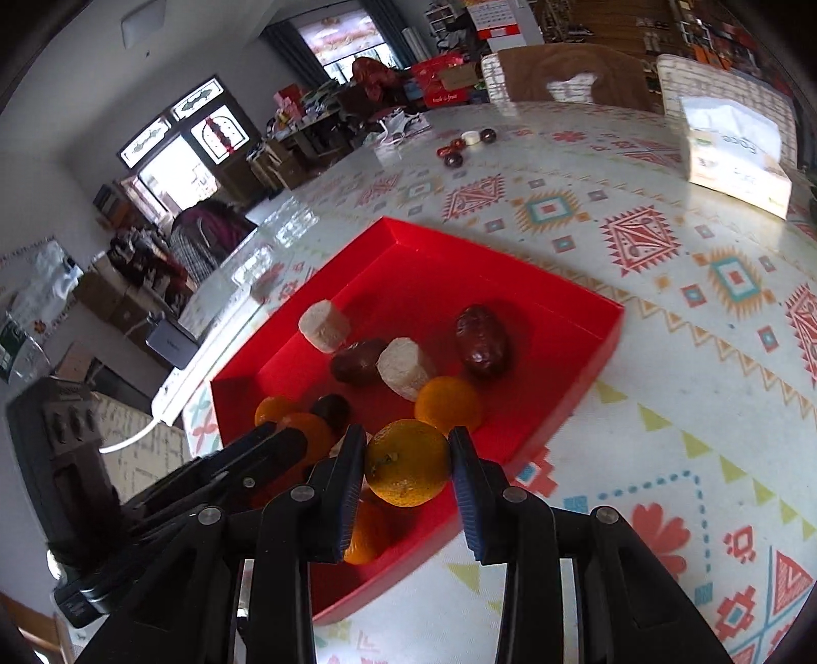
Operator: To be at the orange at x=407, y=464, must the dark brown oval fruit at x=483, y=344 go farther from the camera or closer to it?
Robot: Closer
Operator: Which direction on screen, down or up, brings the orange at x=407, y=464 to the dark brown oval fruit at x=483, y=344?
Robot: Up
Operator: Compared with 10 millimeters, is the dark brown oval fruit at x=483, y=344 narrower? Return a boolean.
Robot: False
